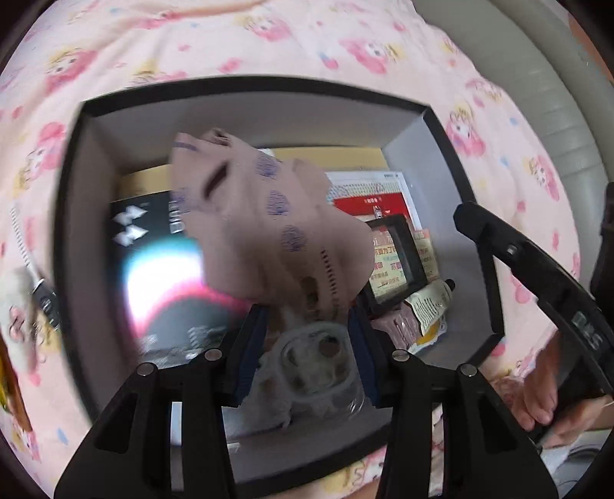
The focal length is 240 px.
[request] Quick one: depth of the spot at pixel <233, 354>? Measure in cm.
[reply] 7.5 cm
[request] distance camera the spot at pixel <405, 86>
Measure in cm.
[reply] 26.1 cm
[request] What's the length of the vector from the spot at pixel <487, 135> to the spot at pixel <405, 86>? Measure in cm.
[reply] 16.3 cm
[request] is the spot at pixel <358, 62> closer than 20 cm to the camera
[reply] No
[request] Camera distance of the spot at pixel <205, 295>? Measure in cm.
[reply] 13.4 cm
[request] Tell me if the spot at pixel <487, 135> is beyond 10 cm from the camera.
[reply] Yes
